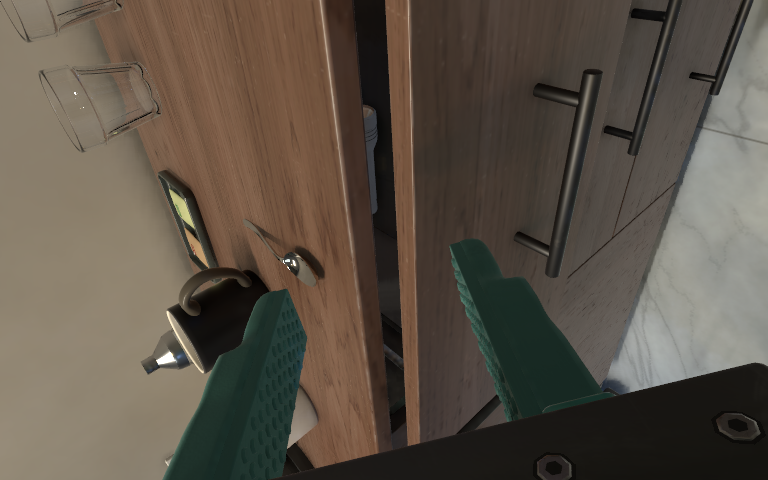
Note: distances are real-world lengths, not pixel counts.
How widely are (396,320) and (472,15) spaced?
405 mm

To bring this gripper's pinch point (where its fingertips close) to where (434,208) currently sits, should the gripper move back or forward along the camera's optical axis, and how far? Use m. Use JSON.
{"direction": "forward", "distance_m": 0.158}

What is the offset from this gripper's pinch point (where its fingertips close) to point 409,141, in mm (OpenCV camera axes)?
(17, -73, 118)

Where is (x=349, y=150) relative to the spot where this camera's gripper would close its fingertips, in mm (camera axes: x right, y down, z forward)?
(-18, -71, 138)

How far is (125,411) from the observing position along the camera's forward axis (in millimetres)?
847

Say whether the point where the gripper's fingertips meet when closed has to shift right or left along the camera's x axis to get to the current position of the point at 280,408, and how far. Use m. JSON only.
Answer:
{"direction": "left", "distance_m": 0.023}

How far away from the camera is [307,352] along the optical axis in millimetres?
518

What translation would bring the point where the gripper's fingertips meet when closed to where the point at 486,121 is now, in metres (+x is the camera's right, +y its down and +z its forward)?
(0.069, -0.094, 0.157)

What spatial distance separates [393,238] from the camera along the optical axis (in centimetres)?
73.2

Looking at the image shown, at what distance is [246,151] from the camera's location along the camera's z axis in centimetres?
39.4

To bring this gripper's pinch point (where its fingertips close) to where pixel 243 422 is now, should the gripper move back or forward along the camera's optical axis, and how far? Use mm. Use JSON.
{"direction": "back", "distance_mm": 55}

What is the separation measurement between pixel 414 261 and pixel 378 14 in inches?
13.94

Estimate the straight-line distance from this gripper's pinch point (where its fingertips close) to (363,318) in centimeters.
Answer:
22.6

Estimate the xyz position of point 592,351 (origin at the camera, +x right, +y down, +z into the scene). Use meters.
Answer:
(0.446, 0.239, 1.015)

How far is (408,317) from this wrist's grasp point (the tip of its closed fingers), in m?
0.215

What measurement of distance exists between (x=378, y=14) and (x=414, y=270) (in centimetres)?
35.6

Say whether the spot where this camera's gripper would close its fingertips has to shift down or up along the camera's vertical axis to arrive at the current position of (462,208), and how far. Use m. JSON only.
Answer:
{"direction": "up", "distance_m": 0.039}

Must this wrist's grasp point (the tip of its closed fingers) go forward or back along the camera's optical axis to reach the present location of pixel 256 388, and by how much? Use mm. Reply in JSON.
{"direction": "back", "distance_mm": 45}

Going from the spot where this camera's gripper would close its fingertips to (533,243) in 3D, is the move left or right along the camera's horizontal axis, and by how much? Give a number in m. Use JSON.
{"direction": "right", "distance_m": 0.127}

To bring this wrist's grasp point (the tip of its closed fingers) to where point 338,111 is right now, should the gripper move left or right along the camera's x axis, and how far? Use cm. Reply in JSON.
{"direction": "left", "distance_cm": 2.3}
